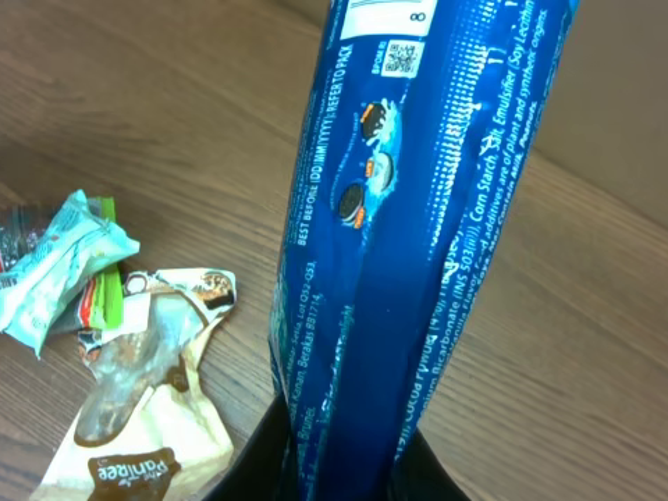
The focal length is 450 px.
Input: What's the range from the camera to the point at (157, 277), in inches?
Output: 16.3
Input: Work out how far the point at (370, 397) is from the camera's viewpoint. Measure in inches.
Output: 2.6
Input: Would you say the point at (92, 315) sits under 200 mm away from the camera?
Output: no
